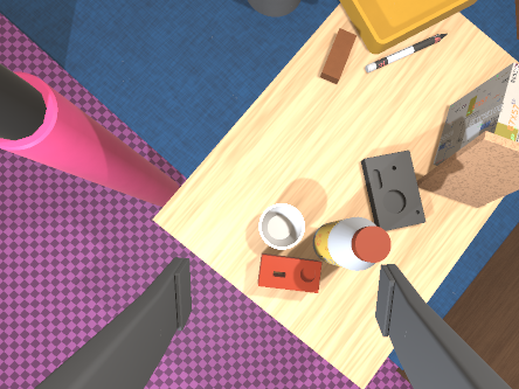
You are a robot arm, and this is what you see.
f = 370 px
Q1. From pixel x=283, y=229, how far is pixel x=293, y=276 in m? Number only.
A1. 0.07

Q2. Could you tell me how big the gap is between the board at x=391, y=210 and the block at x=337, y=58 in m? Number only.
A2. 0.10

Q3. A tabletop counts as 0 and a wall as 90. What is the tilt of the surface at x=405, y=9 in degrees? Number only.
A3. 0

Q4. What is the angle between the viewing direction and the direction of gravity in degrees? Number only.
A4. 7

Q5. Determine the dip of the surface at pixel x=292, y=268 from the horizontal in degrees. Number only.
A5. 0

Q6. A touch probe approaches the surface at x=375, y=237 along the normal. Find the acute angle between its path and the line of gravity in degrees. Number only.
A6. 0

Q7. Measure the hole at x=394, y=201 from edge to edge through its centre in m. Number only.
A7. 0.03

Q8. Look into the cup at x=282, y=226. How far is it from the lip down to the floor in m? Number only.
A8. 0.03

